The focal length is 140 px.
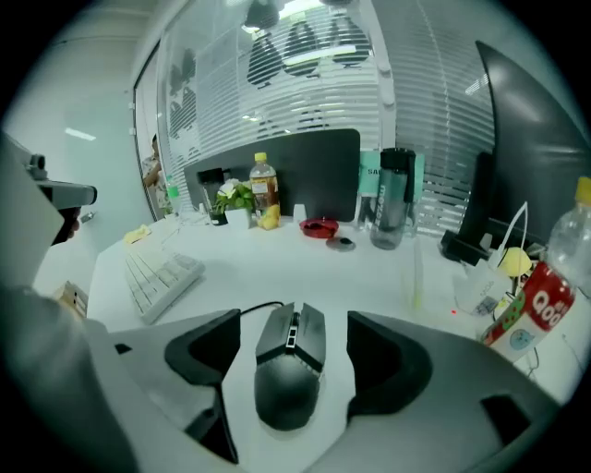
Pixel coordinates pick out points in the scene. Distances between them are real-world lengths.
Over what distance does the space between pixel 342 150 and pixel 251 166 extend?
0.277 metres

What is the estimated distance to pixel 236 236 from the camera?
377mm

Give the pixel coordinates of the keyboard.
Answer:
[157,275]

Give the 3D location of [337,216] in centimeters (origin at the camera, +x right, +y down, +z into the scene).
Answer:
(11.7, -6.3, 37.6)

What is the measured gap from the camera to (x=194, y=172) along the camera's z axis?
1.737 feet

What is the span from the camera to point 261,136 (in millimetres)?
413

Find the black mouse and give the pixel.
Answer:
(288, 369)

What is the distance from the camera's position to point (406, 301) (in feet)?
0.515

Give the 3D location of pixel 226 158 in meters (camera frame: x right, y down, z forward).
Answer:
(-0.246, -0.291, 0.430)

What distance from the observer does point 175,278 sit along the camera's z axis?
0.182m

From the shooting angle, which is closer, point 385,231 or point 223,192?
point 385,231

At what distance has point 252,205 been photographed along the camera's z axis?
378 mm

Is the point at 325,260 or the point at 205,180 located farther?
the point at 205,180

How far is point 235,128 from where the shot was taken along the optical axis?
437mm

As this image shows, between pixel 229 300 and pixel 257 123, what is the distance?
21.46 inches

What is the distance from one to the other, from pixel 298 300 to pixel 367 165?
32.7cm

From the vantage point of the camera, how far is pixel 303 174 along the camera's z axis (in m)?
0.356

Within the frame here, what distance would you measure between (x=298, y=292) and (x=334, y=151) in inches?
12.57

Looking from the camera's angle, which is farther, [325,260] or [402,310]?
[325,260]
